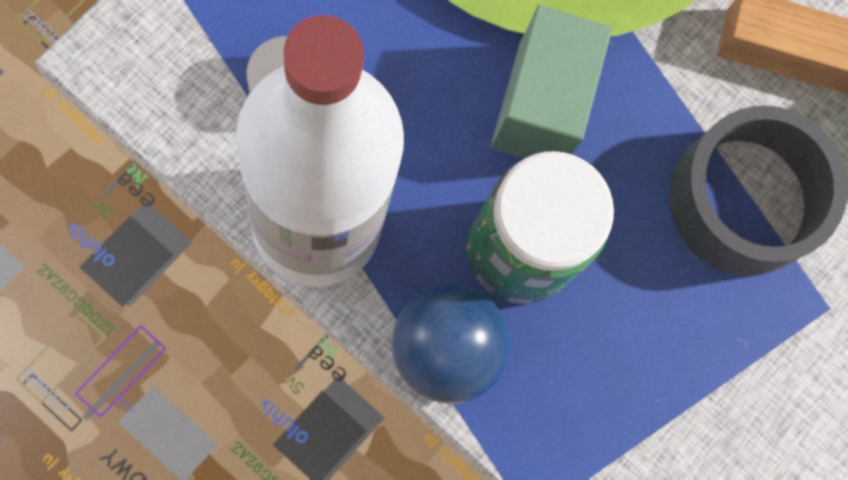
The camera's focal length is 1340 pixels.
[request] If I'm looking through this camera, how far away is the block at (x=551, y=84)? Answer in a sentence.
[reply] The block at (x=551, y=84) sits about 75.3 centimeters away.
[request] Find the depth of the ball at (x=450, y=344). Answer in a sentence.
[reply] I'd say 71.9 centimeters.
[request] I need to know which is nearer the camera, the bottle at (x=318, y=156) or pixel (x=581, y=263). Answer in a sentence.
[reply] The nearer one is the bottle at (x=318, y=156).
[request] From where the camera stands, is pixel (x=355, y=373) or pixel (x=493, y=378) closer? Answer in a sentence.
[reply] Pixel (x=493, y=378) is the nearer one.
[request] Pixel (x=548, y=26) vs pixel (x=385, y=202), which is nearer the lens? Tell me briefly.
[reply] pixel (x=385, y=202)
[request] What's the 3D distance the block at (x=551, y=84) to pixel (x=581, y=263)? Tell me briefly.
[reply] Estimated: 11.2 centimeters.
[request] Which one is deeper in the image, pixel (x=202, y=108) or pixel (x=276, y=235)? Answer in a sentence.
[reply] That would be pixel (x=202, y=108).
